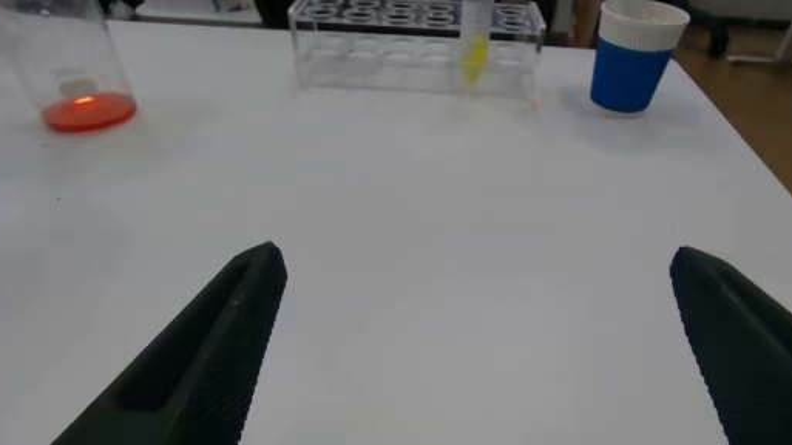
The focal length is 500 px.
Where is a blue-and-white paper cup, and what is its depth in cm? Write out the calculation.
Position in the image: (641, 23)
Endpoints: (597, 52), (667, 60)
Apparent size = sqrt((667 - 597)**2 + (60 - 52)**2) = 70 px
Real size ~ 6.3 cm
Depth = focal length * real size / apparent size = 500 * 6.3 / 70 = 45.0 cm
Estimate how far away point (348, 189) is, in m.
0.380
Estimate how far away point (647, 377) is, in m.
0.264
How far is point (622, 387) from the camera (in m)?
0.259
